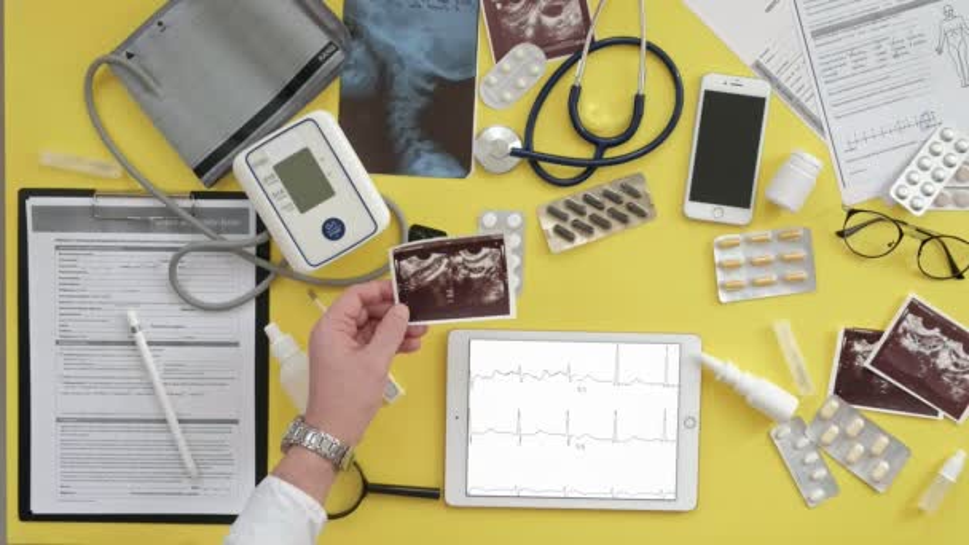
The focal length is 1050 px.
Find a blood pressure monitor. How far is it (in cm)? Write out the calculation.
Position in the image: (311, 192)
Opposite edges: (273, 133), (351, 250)
Size in the image = √((351 − 273)² + (250 − 133)²) = 141 px
True size ≈ 12.7 cm
Distance from the camera = focal length × true size / size in the image = 1050 × 12.7 / 141 = 94.6 cm
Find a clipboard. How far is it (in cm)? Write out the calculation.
Position in the image: (24, 365)
Opposite edges: (88, 190), (155, 521)
Size in the image = √((155 − 88)² + (521 − 190)²) = 338 px
True size ≈ 32.4 cm
Distance from the camera = focal length × true size / size in the image = 1050 × 32.4 / 338 = 100.7 cm
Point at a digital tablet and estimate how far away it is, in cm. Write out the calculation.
Position in the image: (572, 419)
Opposite edges: (448, 419), (697, 423)
Size in the image = √((697 − 448)² + (423 − 419)²) = 249 px
True size ≈ 23.7 cm
Distance from the camera = focal length × true size / size in the image = 1050 × 23.7 / 249 = 99.9 cm
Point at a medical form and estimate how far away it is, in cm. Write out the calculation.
Position in the image: (107, 368)
Opposite edges: (123, 199), (152, 512)
Size in the image = √((152 − 123)² + (512 − 199)²) = 314 px
True size ≈ 30.0 cm
Distance from the camera = focal length × true size / size in the image = 1050 × 30.0 / 314 = 100.3 cm
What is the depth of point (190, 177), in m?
0.995
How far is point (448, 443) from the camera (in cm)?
100.1
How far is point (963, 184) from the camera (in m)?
1.009
